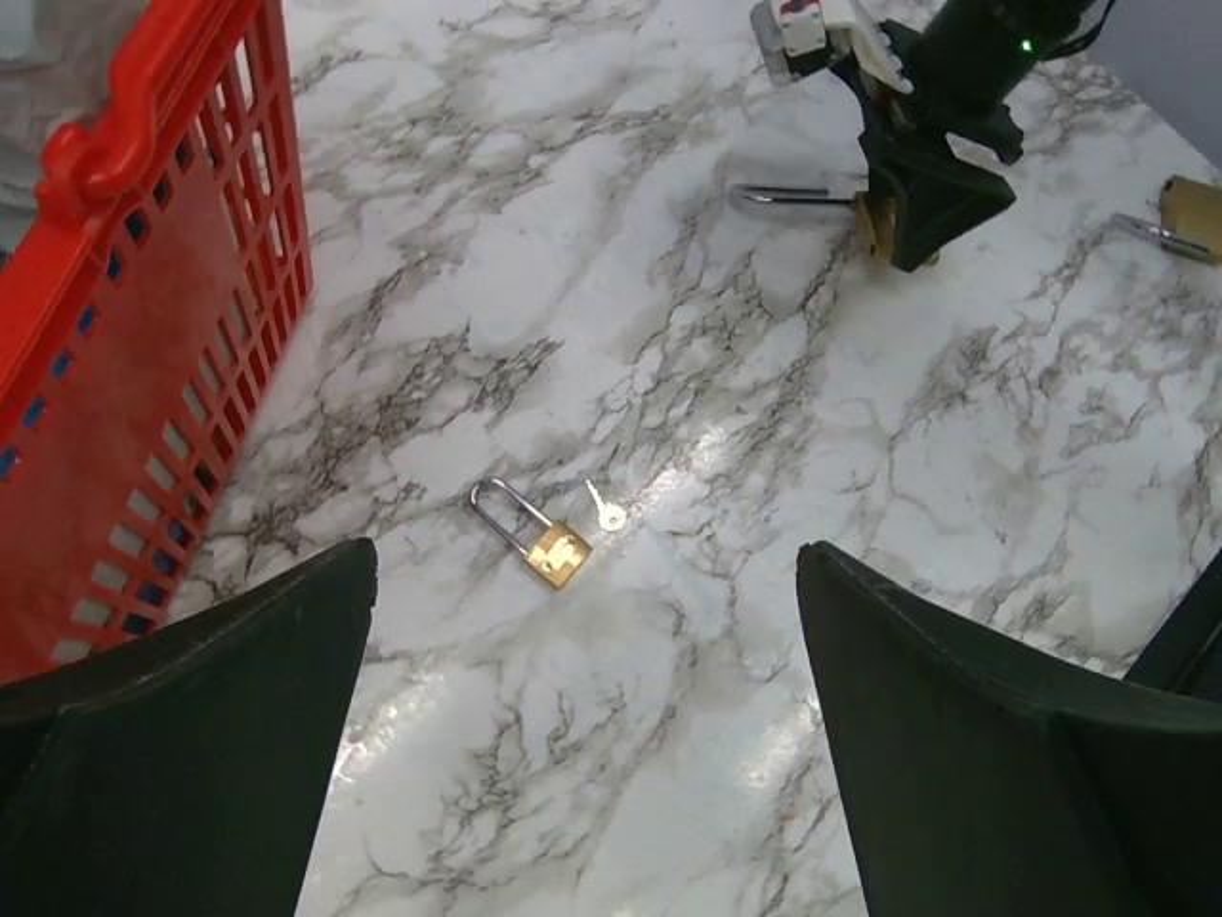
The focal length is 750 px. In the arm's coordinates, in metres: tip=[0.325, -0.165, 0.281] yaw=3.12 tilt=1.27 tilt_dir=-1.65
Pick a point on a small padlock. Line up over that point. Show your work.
Small padlock: at (562, 549)
Spot straight below the gripper: (527, 694)
Offset right in the picture ≈ 0.015 m
Offset up in the picture ≈ 0.075 m
Picture right, in the arm's axes = (cos(yaw), sin(yaw)) = (cos(3.12), sin(3.12)) = (-1.000, 0.022)
Picture up, in the arm's axes = (-sin(yaw), cos(yaw)) = (-0.022, -1.000)
Move = offset right · picture right + offset up · picture up = 0.015 · (-1.000, 0.022) + 0.075 · (-0.022, -1.000) = (-0.017, -0.075) m
Target = tip + move = (0.325, -0.165) + (-0.017, -0.075) = (0.308, -0.240) m
Distance to move = √((-0.017)² + (-0.075)²) = 0.077 m
Lined up already (within 0.02 m)? 0.077 ≥ 0.02, so no
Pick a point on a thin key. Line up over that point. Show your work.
Thin key: at (613, 516)
Spot straight below the gripper: (527, 694)
Offset right in the picture ≈ 0.045 m
Offset up in the picture ≈ 0.098 m
Picture right, in the arm's axes = (cos(yaw), sin(yaw)) = (cos(3.12), sin(3.12)) = (-1.000, 0.022)
Picture up, in the arm's axes = (-sin(yaw), cos(yaw)) = (-0.022, -1.000)
Move = offset right · picture right + offset up · picture up = 0.045 · (-1.000, 0.022) + 0.098 · (-0.022, -1.000) = (-0.047, -0.097) m
Target = tip + move = (0.325, -0.165) + (-0.047, -0.097) = (0.278, -0.262) m
Distance to move = √((-0.047)² + (-0.097)²) = 0.108 m
Lined up already (within 0.02 m)? 0.108 ≥ 0.02, so no
